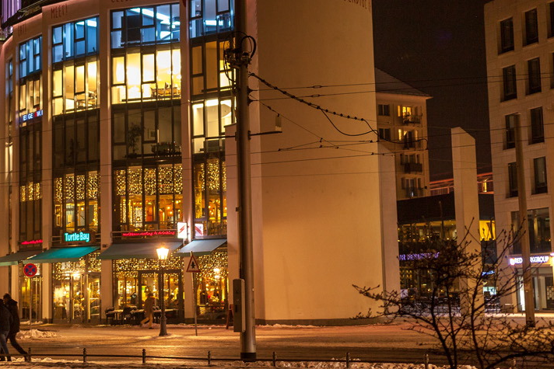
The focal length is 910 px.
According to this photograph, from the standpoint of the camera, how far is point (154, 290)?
50.5 meters

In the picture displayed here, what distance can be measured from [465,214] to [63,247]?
23345 mm

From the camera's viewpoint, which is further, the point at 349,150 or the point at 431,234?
the point at 349,150

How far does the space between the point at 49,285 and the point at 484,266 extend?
47811 millimetres

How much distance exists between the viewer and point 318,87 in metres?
47.5

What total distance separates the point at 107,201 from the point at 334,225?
13.5 meters

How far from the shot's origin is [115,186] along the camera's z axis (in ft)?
172

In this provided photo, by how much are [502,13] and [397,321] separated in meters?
25.7

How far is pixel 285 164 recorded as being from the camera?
4675 cm

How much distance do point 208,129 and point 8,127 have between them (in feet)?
58.5

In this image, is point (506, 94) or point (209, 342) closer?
point (209, 342)

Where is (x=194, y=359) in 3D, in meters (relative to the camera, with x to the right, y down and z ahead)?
(-2.09, 4.38, 22.92)

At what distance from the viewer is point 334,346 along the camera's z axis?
29.7m

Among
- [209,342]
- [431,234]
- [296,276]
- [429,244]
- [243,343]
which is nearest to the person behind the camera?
[429,244]

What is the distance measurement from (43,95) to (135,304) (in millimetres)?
14952

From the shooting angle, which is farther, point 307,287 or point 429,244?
point 307,287

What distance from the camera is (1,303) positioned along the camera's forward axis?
2486 cm

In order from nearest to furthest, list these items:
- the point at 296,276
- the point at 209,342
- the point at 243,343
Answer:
the point at 243,343 → the point at 209,342 → the point at 296,276

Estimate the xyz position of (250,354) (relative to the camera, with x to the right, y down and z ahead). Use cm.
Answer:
(-67, 409, 2219)

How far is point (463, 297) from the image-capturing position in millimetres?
9018

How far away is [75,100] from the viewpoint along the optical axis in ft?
178

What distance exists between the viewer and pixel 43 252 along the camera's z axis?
179 ft

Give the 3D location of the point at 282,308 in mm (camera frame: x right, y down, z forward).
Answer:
(239, 6171, 45932)
